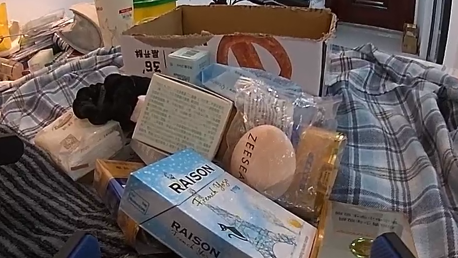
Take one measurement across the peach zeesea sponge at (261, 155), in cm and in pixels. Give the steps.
True size ≈ 3.9 cm
Endpoints: (239, 140), (293, 176)
Size in the image = √((293 − 239)² + (176 − 140)²) = 65 px
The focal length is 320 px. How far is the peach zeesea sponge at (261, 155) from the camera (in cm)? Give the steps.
Depth = focal length × true size / size in the image = 320 × 3.9 / 65 = 19.2 cm
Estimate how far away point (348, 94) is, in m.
0.35
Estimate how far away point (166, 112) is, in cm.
18.7
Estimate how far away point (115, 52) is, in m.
0.51
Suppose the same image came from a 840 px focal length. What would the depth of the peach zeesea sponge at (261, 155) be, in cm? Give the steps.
Depth = focal length × true size / size in the image = 840 × 3.9 / 65 = 50.4 cm
